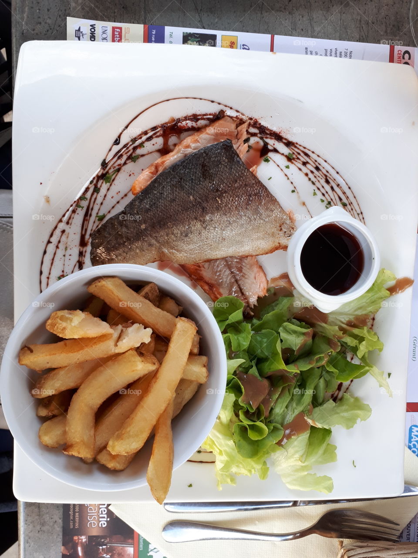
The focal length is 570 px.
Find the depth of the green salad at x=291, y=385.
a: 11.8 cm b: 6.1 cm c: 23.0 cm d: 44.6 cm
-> d
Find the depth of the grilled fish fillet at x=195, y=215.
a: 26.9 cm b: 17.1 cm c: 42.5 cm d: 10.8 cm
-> c
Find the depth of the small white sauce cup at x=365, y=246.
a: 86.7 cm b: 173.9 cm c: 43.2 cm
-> c
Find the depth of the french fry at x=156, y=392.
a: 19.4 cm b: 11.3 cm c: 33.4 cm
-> c
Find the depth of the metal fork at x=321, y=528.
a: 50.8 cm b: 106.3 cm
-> a
